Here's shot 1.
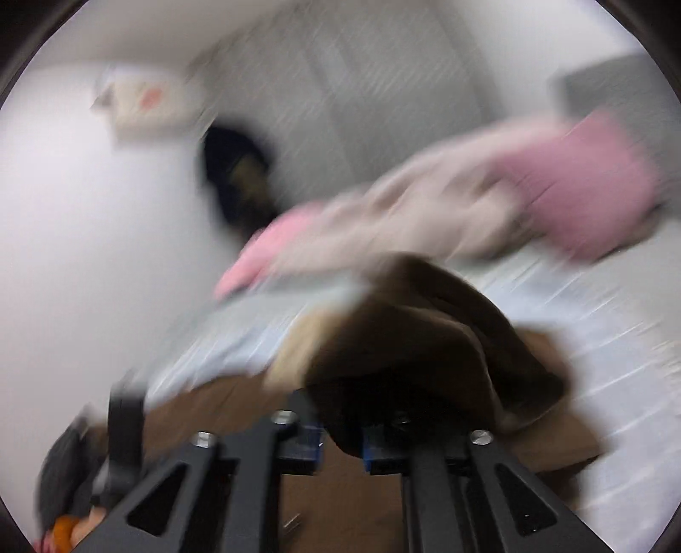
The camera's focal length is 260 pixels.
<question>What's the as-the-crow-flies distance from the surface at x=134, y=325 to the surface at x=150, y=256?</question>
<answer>0.4 meters</answer>
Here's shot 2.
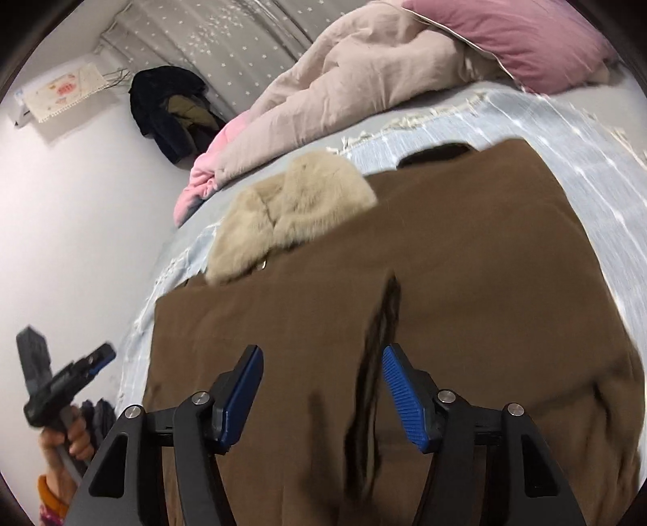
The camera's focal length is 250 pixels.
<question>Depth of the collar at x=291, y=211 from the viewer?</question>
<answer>0.3 meters</answer>
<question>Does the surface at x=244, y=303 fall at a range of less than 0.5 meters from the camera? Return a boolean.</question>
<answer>true</answer>
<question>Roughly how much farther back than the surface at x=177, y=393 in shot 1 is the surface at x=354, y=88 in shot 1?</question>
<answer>1.1 meters</answer>
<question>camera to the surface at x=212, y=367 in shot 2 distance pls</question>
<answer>0.2 meters</answer>
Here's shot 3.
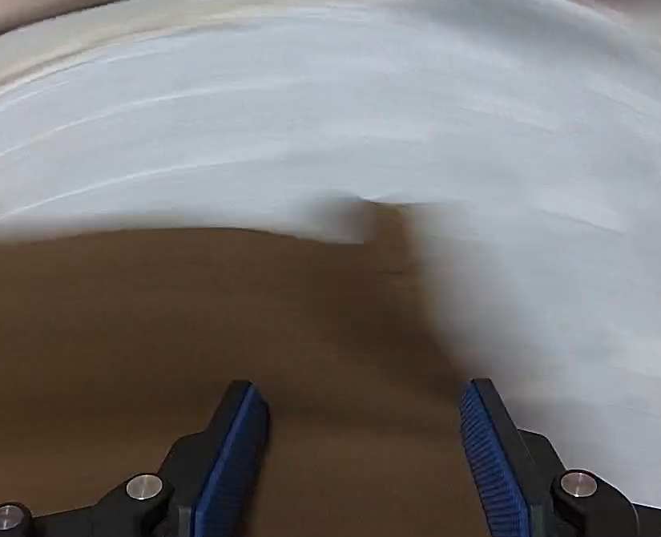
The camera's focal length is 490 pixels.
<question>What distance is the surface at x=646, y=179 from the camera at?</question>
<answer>0.2 meters</answer>
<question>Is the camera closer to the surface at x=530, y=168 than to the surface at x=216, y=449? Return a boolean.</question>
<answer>false</answer>
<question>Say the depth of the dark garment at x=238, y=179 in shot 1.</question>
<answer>1.7 meters</answer>
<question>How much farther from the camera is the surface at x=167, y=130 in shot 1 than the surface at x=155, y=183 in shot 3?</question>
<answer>1.2 meters</answer>
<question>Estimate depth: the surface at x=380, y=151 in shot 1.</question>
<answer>1.8 meters</answer>
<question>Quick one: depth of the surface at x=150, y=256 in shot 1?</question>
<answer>1.3 meters</answer>
